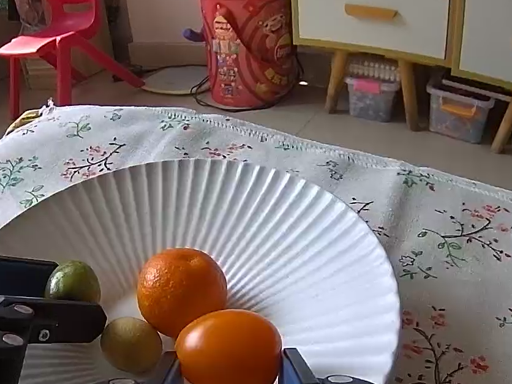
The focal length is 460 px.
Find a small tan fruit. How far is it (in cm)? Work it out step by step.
Position in the image: (131, 345)
Endpoints: (119, 370), (143, 322)
Span in the image = √((143 − 119)² + (370 − 322)²) = 54 px
Real span ≈ 2.4 cm
Depth = focal length × real span ÷ span in the image = 460 × 2.4 ÷ 54 = 20.4 cm
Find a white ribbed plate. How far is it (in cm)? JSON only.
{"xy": [282, 212], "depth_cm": 23.5}
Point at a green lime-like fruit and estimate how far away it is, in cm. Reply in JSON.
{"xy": [70, 282], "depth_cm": 19.5}
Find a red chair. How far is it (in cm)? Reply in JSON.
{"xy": [61, 18], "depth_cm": 128.6}
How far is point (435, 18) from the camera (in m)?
0.820
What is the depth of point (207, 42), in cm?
115.3
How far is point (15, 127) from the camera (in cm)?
45.2
